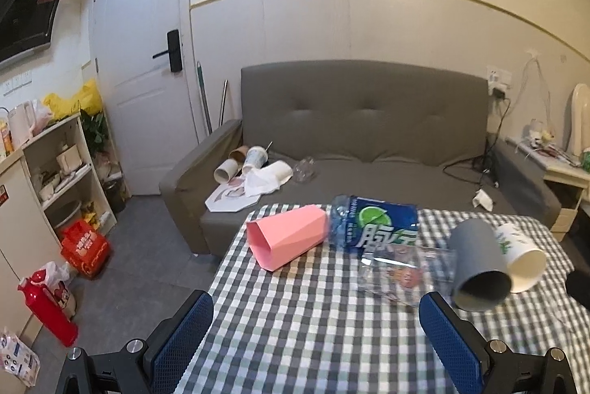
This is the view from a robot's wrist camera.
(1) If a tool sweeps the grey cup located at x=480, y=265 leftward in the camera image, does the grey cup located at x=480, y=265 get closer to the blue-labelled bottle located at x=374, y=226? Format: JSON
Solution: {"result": "yes"}
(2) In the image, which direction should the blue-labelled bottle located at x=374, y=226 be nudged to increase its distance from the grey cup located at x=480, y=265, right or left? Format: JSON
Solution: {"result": "left"}
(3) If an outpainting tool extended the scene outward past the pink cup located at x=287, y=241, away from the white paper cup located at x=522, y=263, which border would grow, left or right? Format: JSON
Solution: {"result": "left"}
